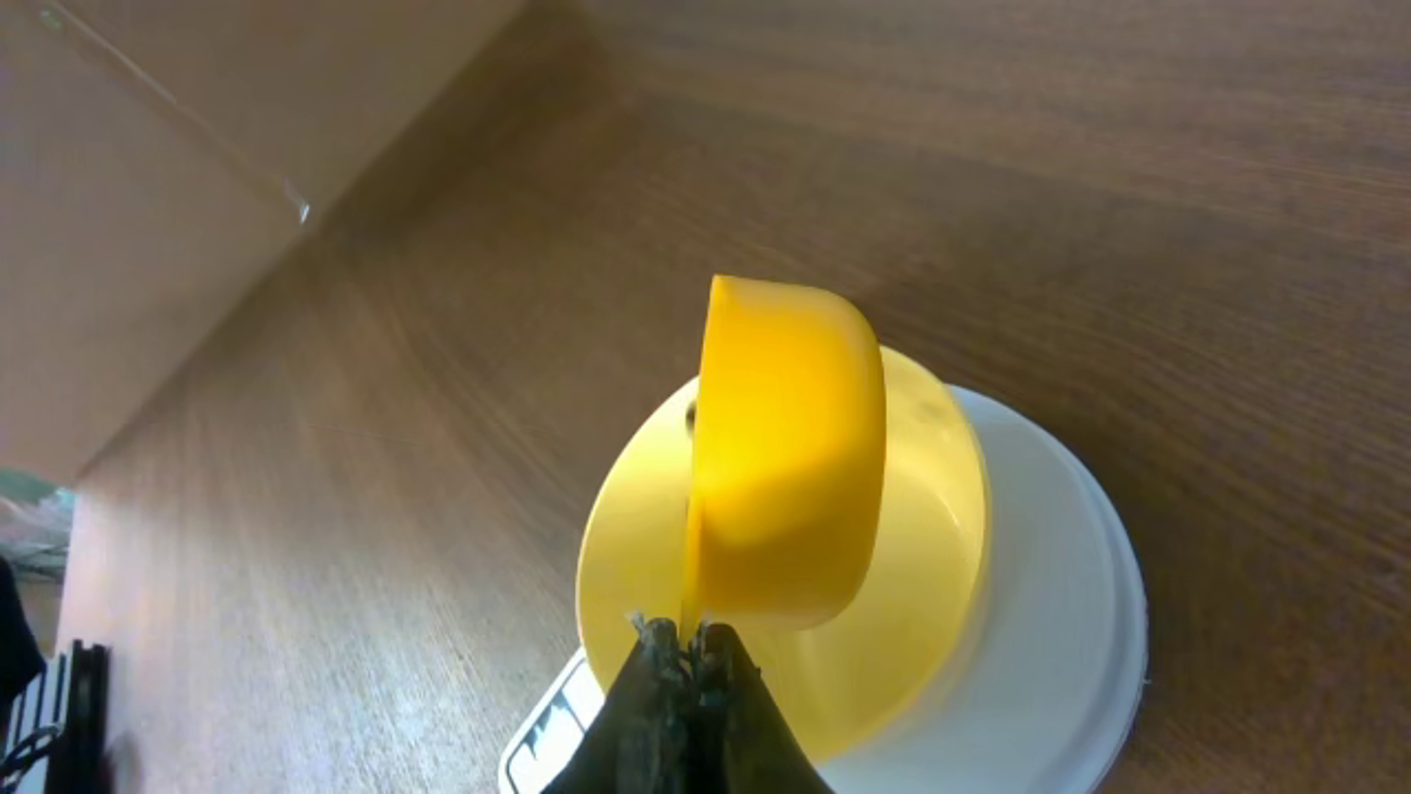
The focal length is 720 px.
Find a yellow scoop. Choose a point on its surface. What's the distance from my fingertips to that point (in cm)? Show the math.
Where the fingertips would meet: at (697, 658), depth ≈ 9.5 cm
Yellow scoop: at (790, 400), depth ≈ 11.0 cm
Forward = object depth - fingertip depth = 11.0 - 9.5 = 1.5 cm
Right of the fingertips ≈ 1.4 cm
Down from the fingertips ≈ -3.4 cm
Distance = √(forward² + right² + down²) = √(1.5² + 1.4² + (-3.4)²) = 4.0 cm
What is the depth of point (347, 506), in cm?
46.2
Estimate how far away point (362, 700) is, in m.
0.36
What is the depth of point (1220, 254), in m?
0.25
